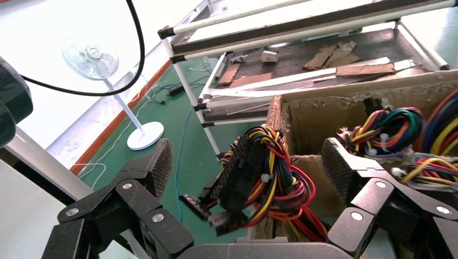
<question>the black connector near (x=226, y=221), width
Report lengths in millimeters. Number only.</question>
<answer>13</answer>
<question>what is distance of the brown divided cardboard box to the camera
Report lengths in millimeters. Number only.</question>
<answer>265</answer>
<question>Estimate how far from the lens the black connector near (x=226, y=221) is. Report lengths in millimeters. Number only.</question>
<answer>148</answer>
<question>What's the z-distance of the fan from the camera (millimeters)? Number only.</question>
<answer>1565</answer>
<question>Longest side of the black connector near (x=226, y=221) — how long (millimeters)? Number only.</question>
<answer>22</answer>
